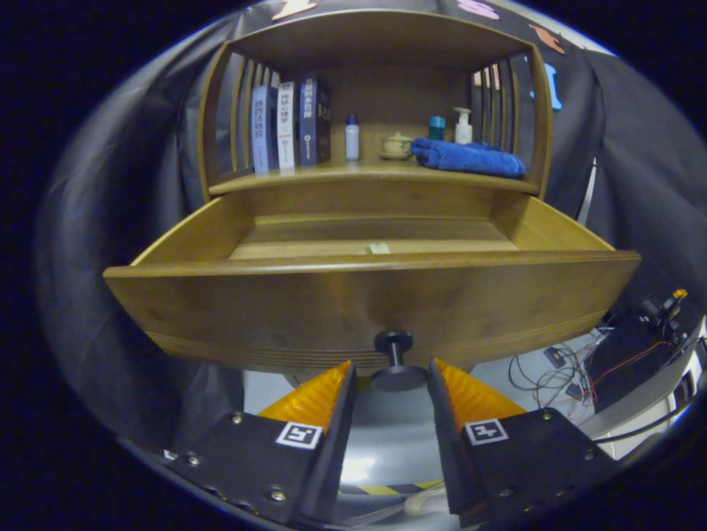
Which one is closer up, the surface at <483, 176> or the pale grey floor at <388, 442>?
surface at <483, 176>
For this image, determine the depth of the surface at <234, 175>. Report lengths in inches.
16.2
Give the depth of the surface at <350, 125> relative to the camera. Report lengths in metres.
0.489
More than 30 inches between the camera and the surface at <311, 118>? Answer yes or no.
No.
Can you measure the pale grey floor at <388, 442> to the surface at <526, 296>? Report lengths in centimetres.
64.7
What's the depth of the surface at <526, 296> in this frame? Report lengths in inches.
5.2
